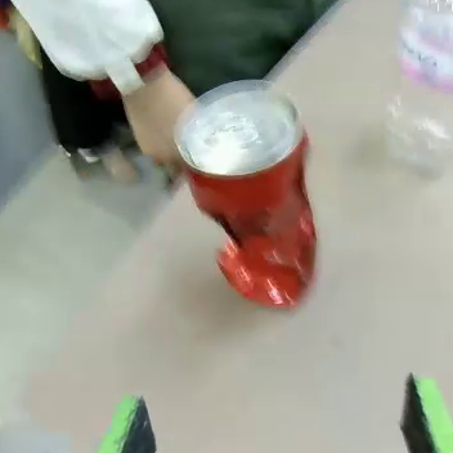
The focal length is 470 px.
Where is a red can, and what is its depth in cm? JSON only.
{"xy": [241, 137], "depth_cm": 17.9}
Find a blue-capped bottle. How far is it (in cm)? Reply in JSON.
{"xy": [439, 37], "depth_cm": 22.2}
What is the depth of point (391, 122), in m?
0.314
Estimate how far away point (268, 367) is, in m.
0.252
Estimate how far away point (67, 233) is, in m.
1.394
